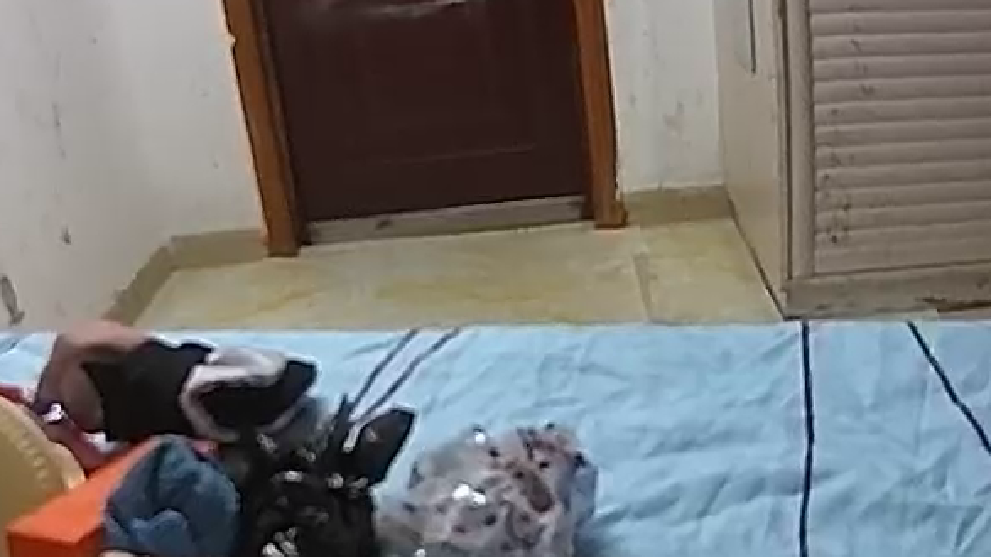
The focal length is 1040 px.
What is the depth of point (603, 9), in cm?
236.0
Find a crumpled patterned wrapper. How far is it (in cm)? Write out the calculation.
Location: (502, 512)
Edge pixels: (382, 516), (590, 516)
Size in pixels = 590 − 382 = 208 px
Physical size ≈ 5.7 cm
Depth = focal length × physical size / size in pixels = 1040 × 5.7 / 208 = 28.5 cm
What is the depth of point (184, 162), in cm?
262.5
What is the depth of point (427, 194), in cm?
266.1
